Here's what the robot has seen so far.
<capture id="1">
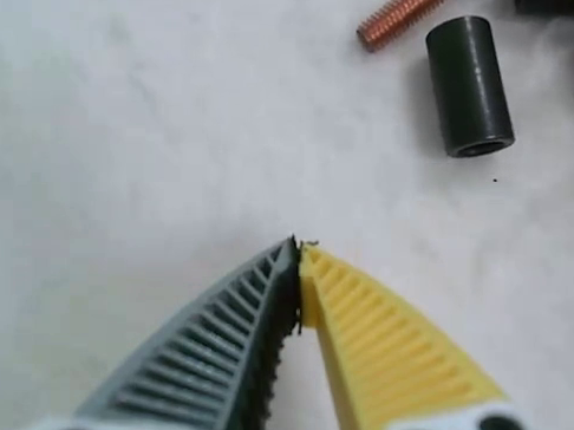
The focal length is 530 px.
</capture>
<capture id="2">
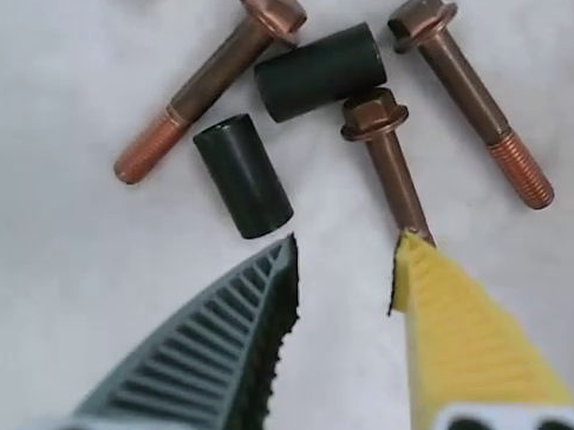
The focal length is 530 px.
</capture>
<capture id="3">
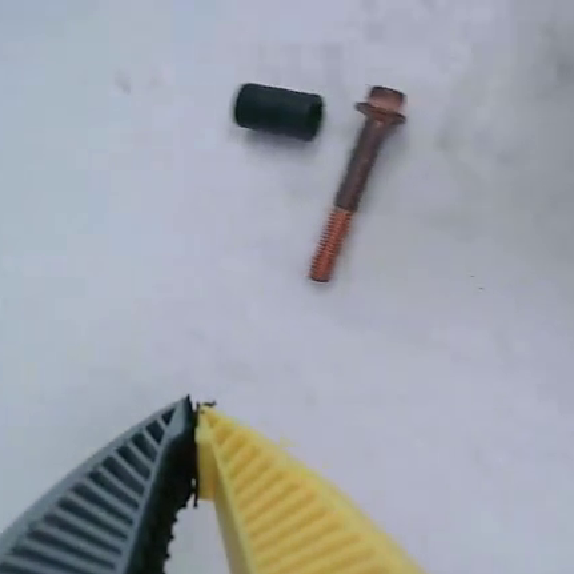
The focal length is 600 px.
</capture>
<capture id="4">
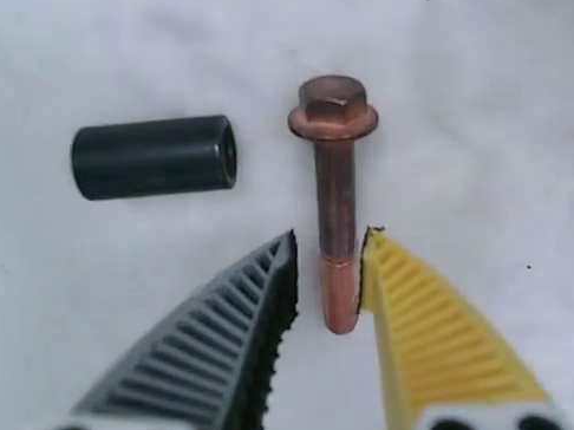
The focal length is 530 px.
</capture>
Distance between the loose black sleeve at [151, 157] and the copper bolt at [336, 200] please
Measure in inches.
1.7 in
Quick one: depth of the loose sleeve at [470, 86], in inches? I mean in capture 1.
5.5 in
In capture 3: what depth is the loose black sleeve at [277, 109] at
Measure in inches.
9.5 in
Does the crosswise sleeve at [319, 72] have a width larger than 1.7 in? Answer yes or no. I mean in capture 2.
no
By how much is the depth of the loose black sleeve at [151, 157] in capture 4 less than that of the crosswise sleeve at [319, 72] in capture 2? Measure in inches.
1.2 in
